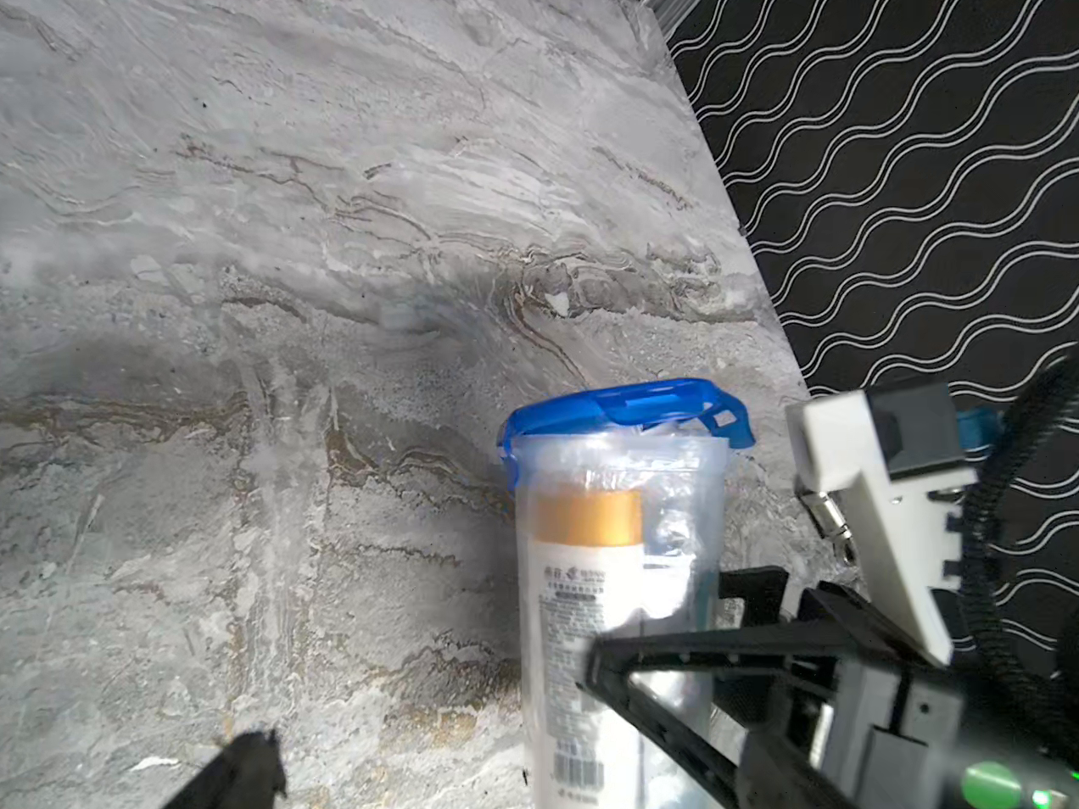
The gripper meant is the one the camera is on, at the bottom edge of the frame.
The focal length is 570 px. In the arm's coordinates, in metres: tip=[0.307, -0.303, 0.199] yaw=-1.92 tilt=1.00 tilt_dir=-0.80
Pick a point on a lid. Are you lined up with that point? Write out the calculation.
Lid: pixel (670, 401)
Spot straight below the gripper: (258, 724)
Offset right in the image ≈ 0.096 m
Offset up in the image ≈ 0.105 m
Image right, in the arm's axes = (cos(yaw), sin(yaw)) = (cos(-1.92), sin(-1.92)) = (-0.342, -0.940)
Image up, in the arm's axes = (-sin(yaw), cos(yaw)) = (0.940, -0.342)
Move = offset right × image right + offset up × image up = 0.096 × (-0.342, -0.940) + 0.105 × (0.940, -0.342) = (0.066, -0.126) m
Goal = tip + move = (0.307, -0.303) + (0.066, -0.126) = (0.373, -0.429) m
Distance to move = √(0.066² + (-0.126)²) = 0.142 m
Lined up (within 0.02 m)? 0.142 ≥ 0.02, so no
